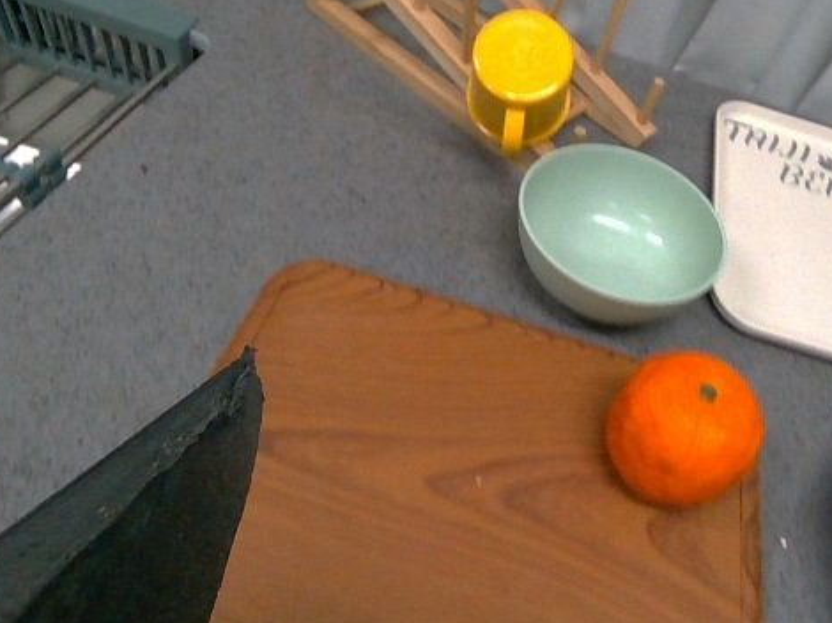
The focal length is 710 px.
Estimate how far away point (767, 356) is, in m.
0.468
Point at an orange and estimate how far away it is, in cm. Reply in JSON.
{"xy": [684, 420], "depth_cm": 32.9}
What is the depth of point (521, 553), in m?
0.339
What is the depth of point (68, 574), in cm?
6.2
